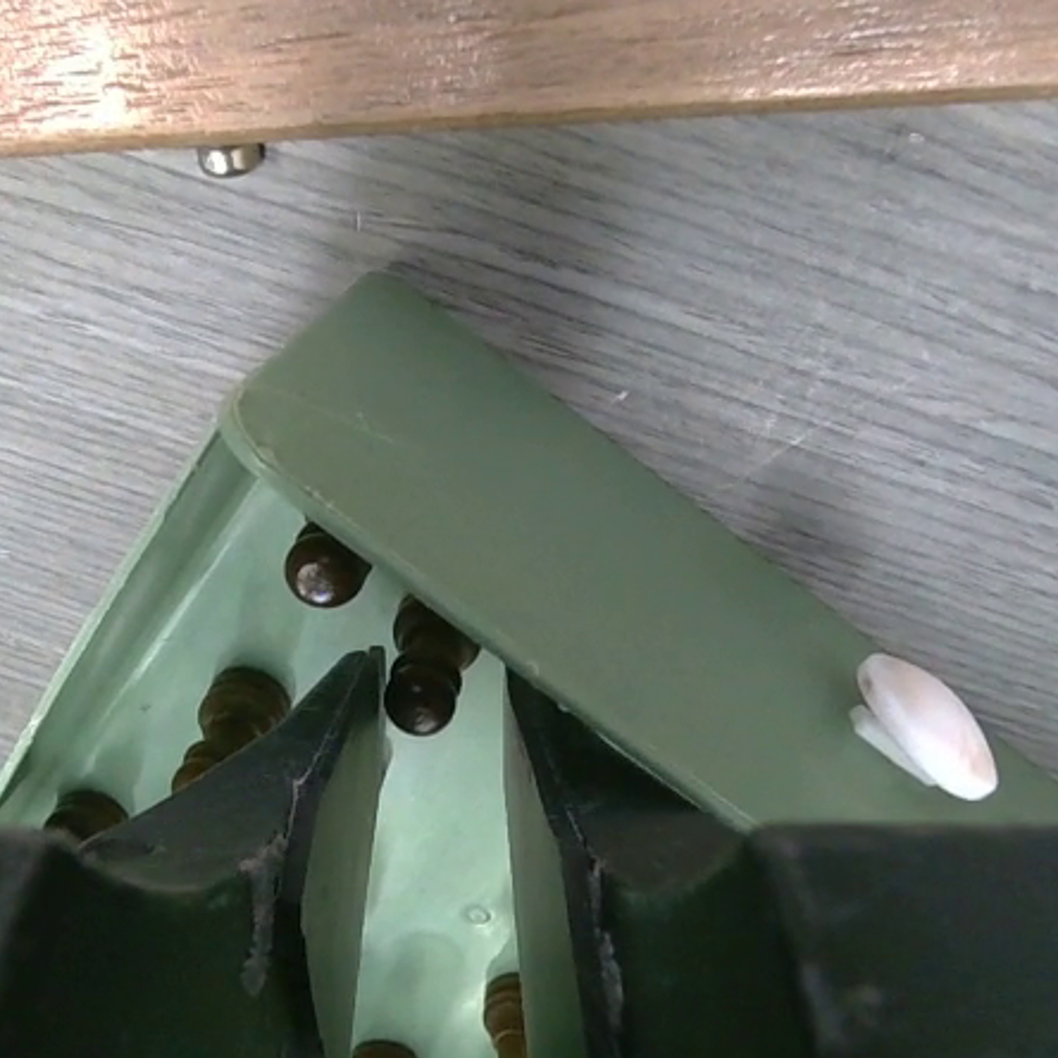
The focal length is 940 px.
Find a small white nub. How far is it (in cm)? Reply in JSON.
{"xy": [916, 720], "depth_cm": 11.3}
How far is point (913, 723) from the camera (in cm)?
11.3
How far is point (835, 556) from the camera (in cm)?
14.7
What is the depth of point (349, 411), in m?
0.092
